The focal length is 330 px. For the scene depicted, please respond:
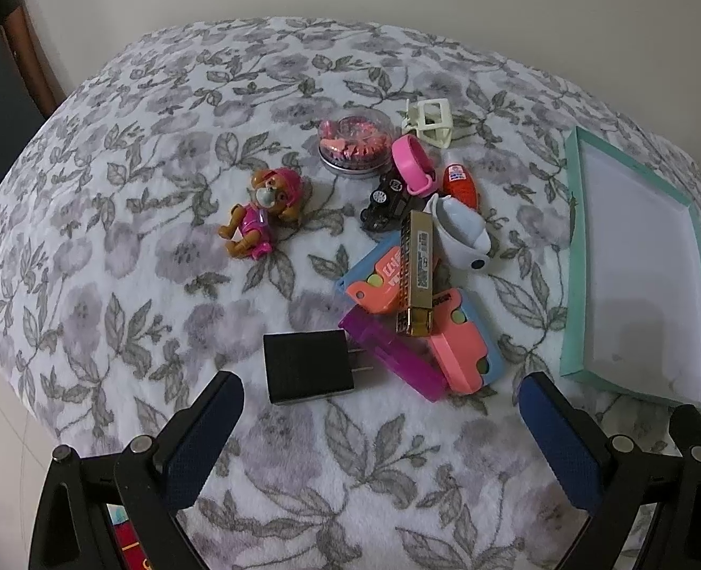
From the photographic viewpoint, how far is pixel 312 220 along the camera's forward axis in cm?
26.0

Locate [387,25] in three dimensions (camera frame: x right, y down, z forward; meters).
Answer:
(0.051, -0.432, 0.418)

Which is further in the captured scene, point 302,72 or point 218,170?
point 302,72

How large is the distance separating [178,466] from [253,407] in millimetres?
141

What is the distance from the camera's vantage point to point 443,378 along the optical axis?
199 millimetres

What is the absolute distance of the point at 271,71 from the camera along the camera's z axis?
1.173 feet

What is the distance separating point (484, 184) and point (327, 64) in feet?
0.870

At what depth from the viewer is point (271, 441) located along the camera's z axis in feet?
0.632

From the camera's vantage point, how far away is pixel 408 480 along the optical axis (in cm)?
18.2

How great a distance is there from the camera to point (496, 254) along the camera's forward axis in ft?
0.815

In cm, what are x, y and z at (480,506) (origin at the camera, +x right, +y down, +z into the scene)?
(8.4, 15.1, 17.2)

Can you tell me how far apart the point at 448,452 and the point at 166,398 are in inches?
7.91

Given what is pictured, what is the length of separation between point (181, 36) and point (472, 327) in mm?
716

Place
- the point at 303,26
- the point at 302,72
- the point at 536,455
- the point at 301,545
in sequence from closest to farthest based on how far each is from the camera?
the point at 301,545 < the point at 536,455 < the point at 302,72 < the point at 303,26

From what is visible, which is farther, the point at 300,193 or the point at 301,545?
the point at 300,193

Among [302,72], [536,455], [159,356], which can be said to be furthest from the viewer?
[302,72]

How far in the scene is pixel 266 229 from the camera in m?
0.232

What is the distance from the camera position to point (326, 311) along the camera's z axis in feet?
0.752

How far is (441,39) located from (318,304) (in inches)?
18.67

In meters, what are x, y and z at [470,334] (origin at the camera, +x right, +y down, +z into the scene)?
(0.078, 0.032, 0.202)

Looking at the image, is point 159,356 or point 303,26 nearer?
point 159,356

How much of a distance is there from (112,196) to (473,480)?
41.8cm

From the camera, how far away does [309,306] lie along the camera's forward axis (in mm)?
231
